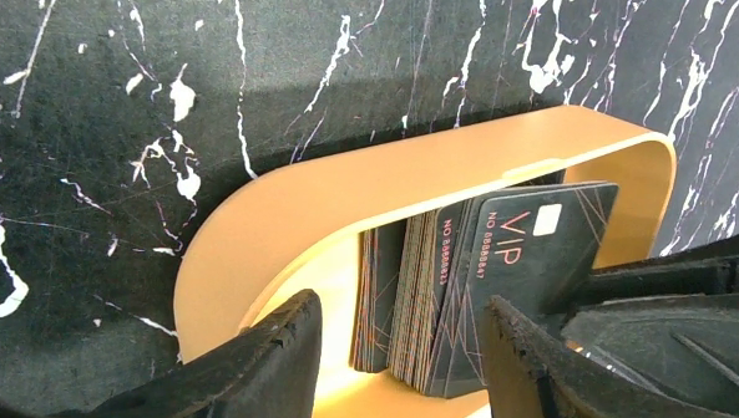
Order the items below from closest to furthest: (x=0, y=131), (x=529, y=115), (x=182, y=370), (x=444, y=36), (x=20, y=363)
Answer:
(x=182, y=370) < (x=0, y=131) < (x=20, y=363) < (x=444, y=36) < (x=529, y=115)

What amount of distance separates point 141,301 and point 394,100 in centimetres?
9.2

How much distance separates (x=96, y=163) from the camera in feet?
0.413

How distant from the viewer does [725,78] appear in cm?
29.5

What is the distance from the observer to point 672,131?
283 millimetres

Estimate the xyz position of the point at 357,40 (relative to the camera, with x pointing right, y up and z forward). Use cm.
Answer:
(-0.3, 4.6, 15.0)

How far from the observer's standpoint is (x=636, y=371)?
7.11 inches

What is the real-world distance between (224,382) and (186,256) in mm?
66

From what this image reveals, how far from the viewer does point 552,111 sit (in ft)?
0.638

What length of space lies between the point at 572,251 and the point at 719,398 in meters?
0.071

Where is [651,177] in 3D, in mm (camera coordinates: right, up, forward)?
(113, 13, 208)

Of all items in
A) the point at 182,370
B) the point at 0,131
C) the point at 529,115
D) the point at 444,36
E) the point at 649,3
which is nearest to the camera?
the point at 182,370

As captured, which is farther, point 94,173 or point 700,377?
point 700,377

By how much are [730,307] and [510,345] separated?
0.104 m

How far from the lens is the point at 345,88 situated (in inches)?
6.10

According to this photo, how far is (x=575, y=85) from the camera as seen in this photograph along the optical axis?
21.6cm

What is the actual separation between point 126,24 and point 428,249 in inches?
3.82

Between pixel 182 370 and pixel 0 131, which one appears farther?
pixel 0 131

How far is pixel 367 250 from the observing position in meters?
0.172

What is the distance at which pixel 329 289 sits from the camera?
6.95 inches

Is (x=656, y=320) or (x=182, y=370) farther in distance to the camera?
(x=656, y=320)

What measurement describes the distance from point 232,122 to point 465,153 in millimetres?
64

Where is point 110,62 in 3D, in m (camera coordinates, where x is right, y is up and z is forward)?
(-0.054, 0.031, 0.119)
